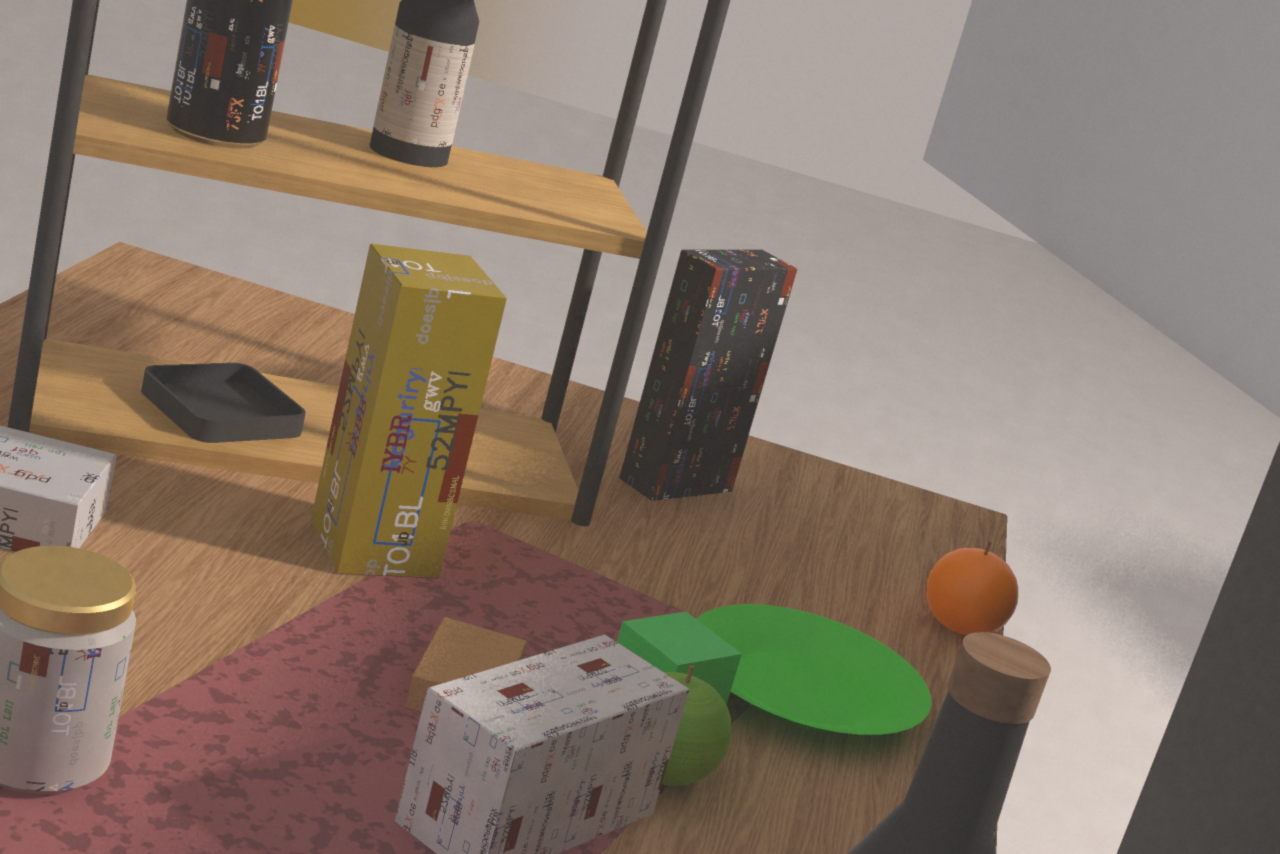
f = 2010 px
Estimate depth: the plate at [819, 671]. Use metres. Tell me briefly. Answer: Roughly 1.30 m.
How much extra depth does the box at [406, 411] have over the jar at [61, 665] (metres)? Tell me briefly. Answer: by 0.29 m
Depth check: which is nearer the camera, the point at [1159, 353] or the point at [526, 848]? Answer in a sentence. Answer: That's the point at [526, 848].
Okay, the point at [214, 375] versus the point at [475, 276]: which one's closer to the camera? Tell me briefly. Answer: Going with the point at [475, 276].
